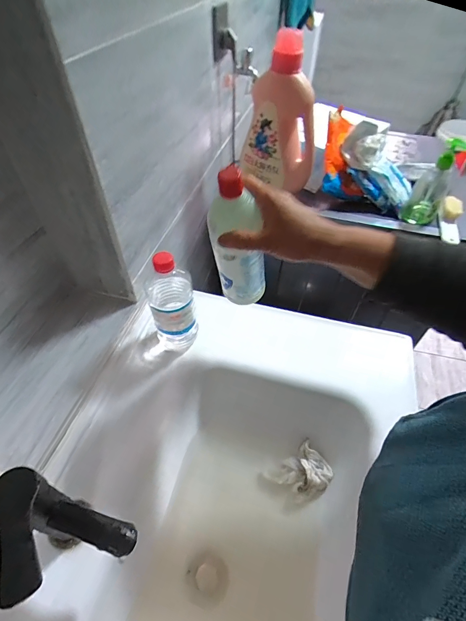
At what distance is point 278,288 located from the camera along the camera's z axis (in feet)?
3.11

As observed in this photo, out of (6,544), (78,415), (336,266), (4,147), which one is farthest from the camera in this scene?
(78,415)

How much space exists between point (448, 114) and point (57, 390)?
2146 mm

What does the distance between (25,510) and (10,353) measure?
0.913 ft

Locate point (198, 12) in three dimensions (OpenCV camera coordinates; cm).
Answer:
(-5.9, -51.5, 57.3)

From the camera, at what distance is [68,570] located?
37.7cm

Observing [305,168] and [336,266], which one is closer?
[336,266]

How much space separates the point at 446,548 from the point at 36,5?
0.51 metres

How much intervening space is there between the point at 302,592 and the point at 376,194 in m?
0.76

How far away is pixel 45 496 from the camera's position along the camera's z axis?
0.32m

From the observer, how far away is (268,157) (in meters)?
0.70

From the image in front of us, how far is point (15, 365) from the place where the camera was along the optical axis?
486mm

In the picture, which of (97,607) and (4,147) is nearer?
(97,607)

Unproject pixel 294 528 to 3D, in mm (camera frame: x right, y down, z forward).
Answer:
(96, 338, 515)

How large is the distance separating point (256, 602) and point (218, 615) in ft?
0.21

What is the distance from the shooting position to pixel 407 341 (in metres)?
0.56

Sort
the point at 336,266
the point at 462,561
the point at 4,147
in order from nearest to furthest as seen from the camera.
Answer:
the point at 462,561, the point at 336,266, the point at 4,147

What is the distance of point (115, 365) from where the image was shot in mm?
517

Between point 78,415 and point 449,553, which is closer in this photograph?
point 449,553

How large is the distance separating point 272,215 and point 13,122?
12.63 inches

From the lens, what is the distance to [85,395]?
485 millimetres

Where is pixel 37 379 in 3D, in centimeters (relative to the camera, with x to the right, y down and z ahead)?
(-27.5, 9.7, 46.7)

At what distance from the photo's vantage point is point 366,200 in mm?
740
